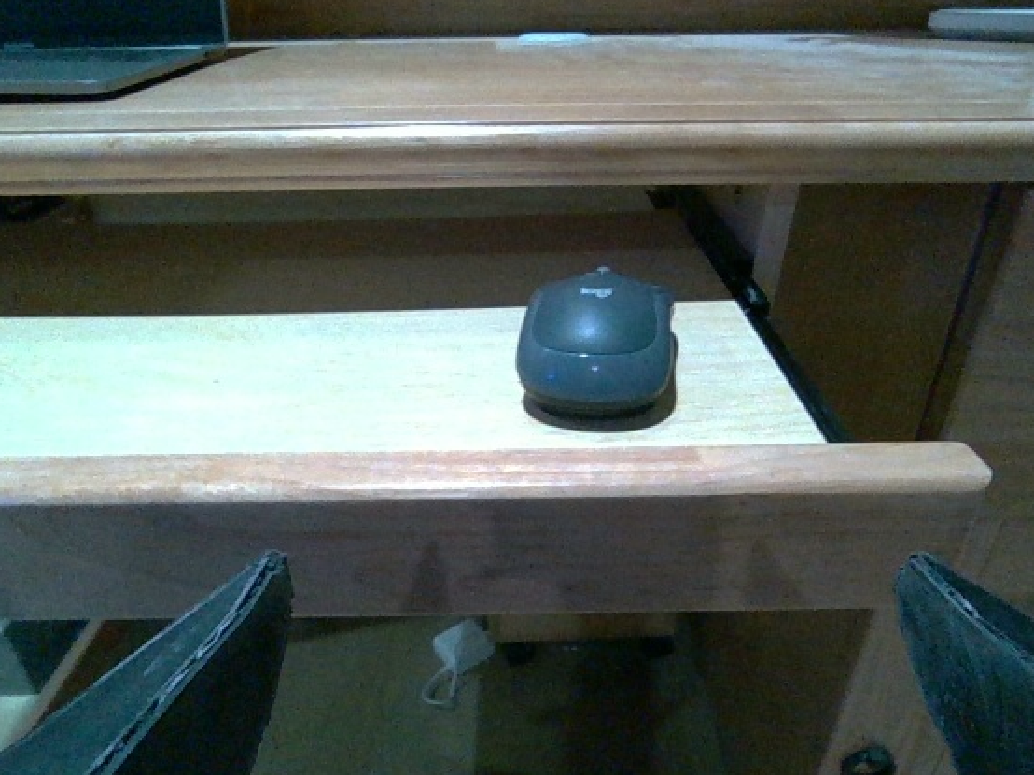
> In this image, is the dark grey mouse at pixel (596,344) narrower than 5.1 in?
yes
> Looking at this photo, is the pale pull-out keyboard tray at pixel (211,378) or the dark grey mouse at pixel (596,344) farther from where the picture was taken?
the pale pull-out keyboard tray
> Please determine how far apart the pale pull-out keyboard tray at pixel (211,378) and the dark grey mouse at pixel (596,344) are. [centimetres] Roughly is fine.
16 cm
